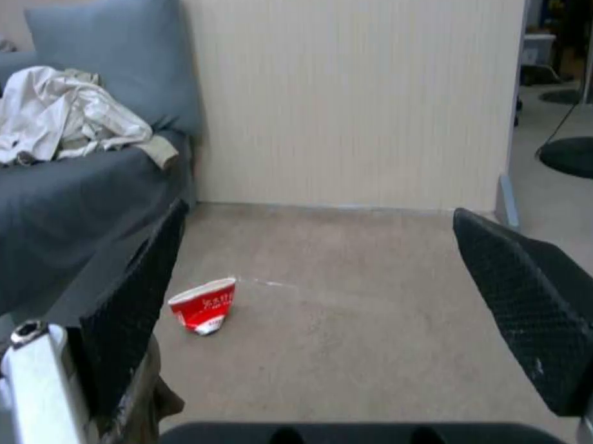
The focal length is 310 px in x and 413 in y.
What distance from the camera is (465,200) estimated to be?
1086mm

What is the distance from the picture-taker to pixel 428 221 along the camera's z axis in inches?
42.23

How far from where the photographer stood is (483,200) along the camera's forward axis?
1.067 m

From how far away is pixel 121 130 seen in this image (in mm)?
1060

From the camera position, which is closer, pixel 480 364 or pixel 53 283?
pixel 480 364

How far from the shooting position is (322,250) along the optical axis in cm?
99.8

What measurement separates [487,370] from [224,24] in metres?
1.115

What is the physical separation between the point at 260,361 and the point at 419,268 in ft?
1.567

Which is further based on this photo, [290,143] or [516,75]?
[290,143]

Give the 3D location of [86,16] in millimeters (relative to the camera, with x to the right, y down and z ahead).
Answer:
(-752, -554, 1123)

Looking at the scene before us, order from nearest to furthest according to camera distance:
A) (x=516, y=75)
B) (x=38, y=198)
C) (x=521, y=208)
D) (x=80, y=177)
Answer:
1. (x=38, y=198)
2. (x=80, y=177)
3. (x=516, y=75)
4. (x=521, y=208)

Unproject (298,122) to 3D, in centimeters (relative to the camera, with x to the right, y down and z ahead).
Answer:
(0.8, -27.6, 116.5)

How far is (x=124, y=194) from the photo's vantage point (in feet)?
3.185

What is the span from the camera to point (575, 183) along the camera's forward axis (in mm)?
1172

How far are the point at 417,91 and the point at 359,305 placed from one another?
0.584 meters

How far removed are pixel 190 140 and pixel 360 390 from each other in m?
1.017

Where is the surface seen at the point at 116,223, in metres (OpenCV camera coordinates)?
(-0.545, 0.004, 0.951)

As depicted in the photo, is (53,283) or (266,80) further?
(266,80)

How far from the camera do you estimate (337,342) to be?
0.693 metres

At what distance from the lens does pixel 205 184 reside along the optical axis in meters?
1.365

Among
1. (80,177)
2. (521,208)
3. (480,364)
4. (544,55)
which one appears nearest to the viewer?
(480,364)

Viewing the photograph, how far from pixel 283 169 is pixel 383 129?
390 millimetres

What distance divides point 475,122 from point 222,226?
0.914 meters
